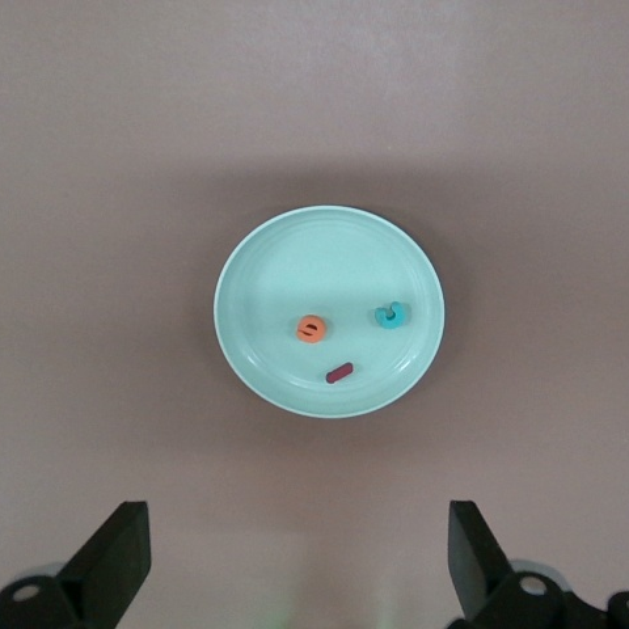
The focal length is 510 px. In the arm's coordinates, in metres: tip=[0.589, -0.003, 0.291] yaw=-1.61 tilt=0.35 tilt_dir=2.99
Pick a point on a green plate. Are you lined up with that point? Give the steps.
Green plate: at (270, 287)
Where the gripper would land: (332, 245)
Error right in the picture ≈ -0.055 m
Error up in the picture ≈ -0.037 m
Picture right, in the arm's axes = (cos(yaw), sin(yaw)) = (cos(-1.61), sin(-1.61)) = (-0.039, -0.999)
Picture up, in the arm's axes = (-sin(yaw), cos(yaw)) = (0.999, -0.039)
Move = error right · picture right + error up · picture up = -0.055 · (-0.039, -0.999) + (-0.037) · (0.999, -0.039) = (-0.035, 0.056) m
Target = tip + move = (0.589, -0.003) + (-0.035, 0.056) = (0.554, 0.053) m
Length of the move = √((-0.035)² + 0.056²) = 0.066 m
Lined up (within 0.02 m)? 0.066 ≥ 0.02, so no
